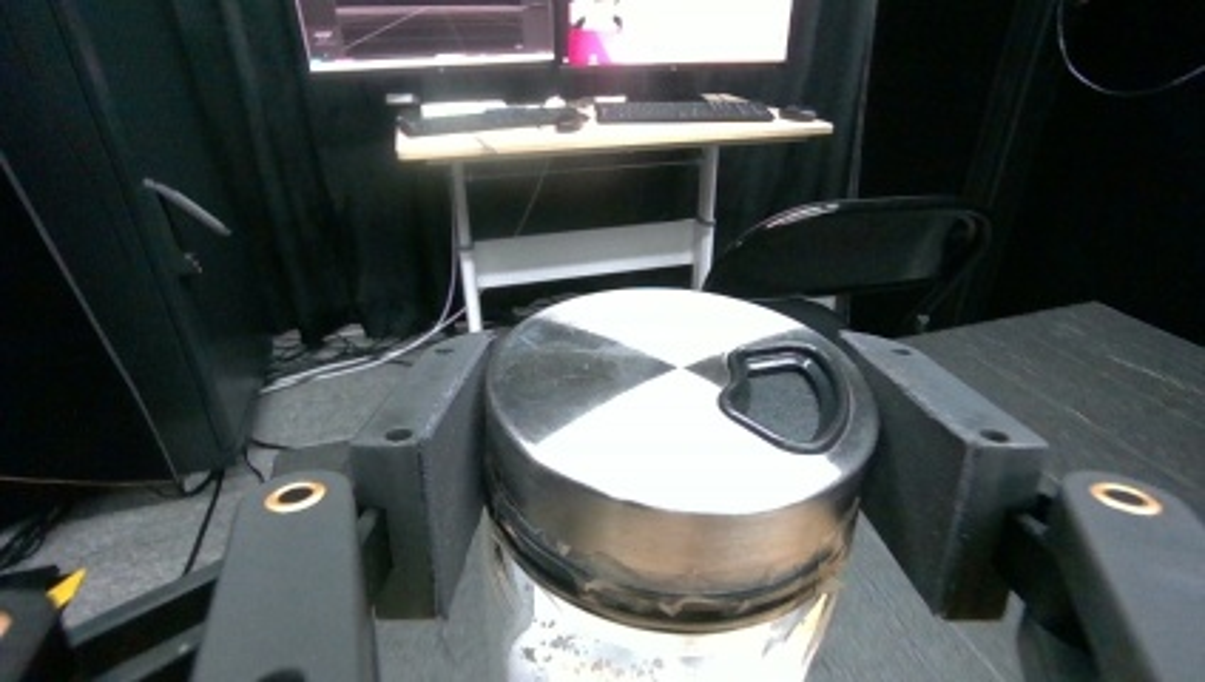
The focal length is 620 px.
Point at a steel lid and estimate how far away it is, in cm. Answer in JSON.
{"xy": [683, 419], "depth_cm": 7.6}
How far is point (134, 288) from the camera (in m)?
1.121
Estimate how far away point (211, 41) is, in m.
1.526
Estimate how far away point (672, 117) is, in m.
1.508
